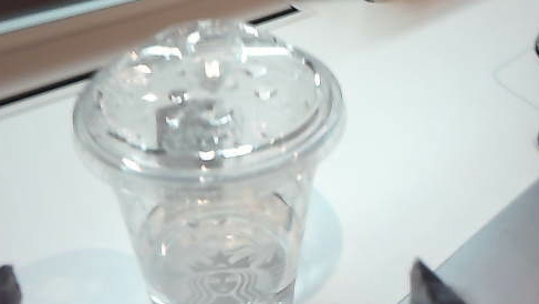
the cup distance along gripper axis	69 mm
